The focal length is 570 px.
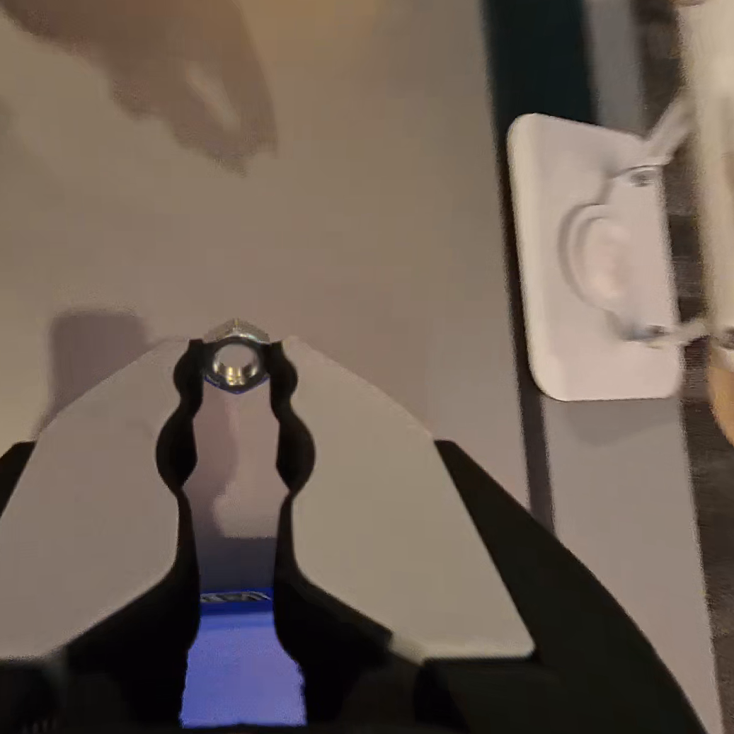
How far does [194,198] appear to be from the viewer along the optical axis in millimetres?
327

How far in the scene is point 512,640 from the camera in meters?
0.070

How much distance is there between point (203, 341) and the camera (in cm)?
13.3

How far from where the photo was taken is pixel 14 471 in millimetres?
79

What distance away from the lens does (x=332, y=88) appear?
0.392 m

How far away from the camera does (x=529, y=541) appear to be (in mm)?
84

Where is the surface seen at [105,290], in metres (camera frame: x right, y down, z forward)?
(-0.147, -0.043, 0.290)

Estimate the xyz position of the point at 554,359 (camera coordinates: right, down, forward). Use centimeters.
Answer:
(12.9, -0.6, 47.0)

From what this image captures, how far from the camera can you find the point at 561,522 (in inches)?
18.02

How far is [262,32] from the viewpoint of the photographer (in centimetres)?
36.7

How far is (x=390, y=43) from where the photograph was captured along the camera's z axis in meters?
0.426
